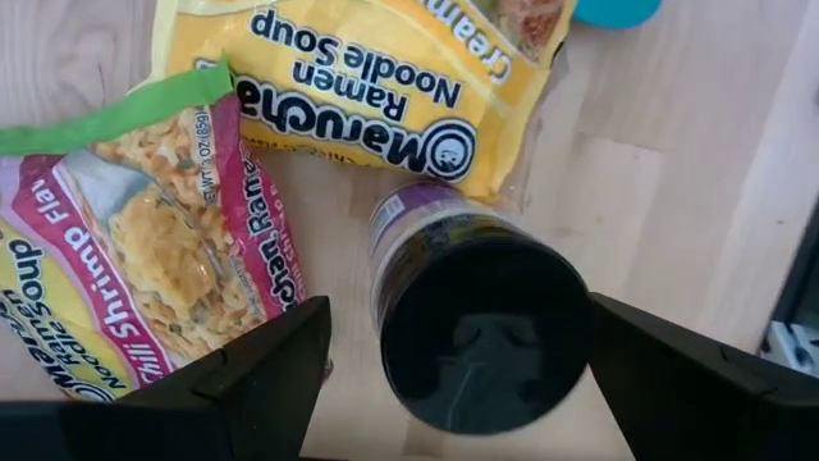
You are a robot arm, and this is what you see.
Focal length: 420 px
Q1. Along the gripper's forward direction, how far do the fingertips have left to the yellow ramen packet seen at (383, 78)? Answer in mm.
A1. 55 mm

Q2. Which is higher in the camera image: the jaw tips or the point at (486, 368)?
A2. the jaw tips

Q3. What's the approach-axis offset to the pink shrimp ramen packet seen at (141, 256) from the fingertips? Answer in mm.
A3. 29 mm

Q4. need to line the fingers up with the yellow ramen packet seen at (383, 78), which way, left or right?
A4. left

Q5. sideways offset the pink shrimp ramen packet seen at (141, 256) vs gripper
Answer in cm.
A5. 10.0 cm left

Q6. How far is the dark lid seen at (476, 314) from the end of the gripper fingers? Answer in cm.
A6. 2.3 cm

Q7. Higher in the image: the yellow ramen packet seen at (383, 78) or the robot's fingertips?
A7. the yellow ramen packet seen at (383, 78)

